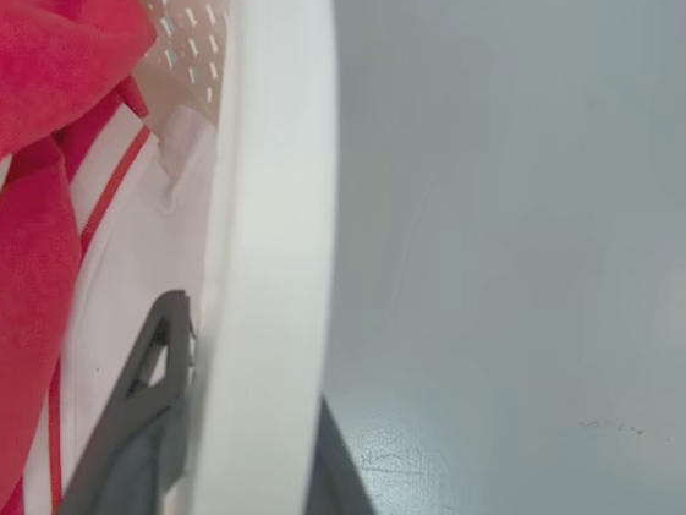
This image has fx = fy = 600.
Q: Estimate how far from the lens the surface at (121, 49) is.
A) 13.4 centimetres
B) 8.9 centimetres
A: A
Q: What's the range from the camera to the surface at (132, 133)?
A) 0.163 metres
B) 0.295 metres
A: A
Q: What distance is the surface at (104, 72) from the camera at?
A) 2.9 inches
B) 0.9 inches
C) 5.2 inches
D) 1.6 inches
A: C
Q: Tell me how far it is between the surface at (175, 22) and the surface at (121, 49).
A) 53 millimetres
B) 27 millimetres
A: B
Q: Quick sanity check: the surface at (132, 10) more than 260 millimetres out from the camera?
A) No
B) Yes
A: A
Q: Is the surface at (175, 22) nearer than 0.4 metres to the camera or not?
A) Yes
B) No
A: A
